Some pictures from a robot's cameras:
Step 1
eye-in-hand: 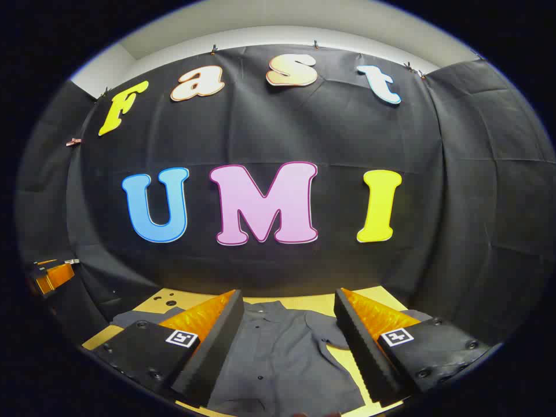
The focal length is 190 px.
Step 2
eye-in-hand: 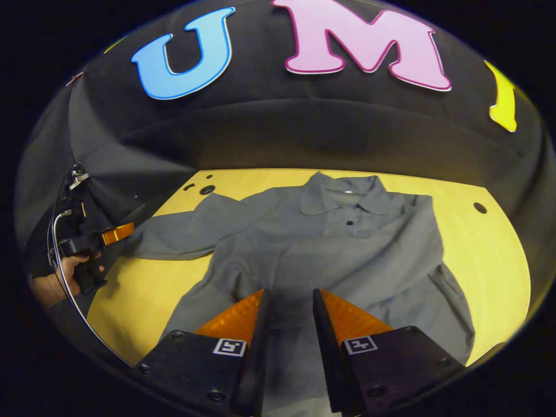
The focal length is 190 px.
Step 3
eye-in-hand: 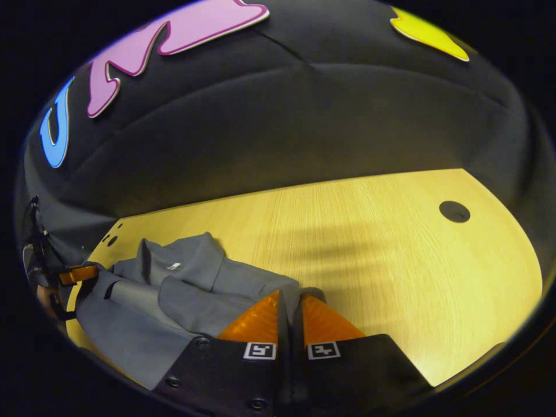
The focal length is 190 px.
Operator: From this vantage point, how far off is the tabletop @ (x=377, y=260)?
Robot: Estimated at 17.0 centimeters.
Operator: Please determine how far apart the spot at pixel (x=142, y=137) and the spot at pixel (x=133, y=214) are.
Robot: Around 35.9 centimeters.
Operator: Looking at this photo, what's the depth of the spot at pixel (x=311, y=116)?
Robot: Close to 22.7 centimeters.
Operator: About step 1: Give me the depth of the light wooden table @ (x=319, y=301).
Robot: The depth is 66.0 centimeters.
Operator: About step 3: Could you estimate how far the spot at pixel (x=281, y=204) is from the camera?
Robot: About 31.0 centimeters.
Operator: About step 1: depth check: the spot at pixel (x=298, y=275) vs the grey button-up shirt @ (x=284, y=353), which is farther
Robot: My answer is the spot at pixel (x=298, y=275).
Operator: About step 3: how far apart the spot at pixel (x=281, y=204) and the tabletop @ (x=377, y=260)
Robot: 18.6 centimeters
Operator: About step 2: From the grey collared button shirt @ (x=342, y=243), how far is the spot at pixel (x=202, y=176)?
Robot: Around 55.9 centimeters.
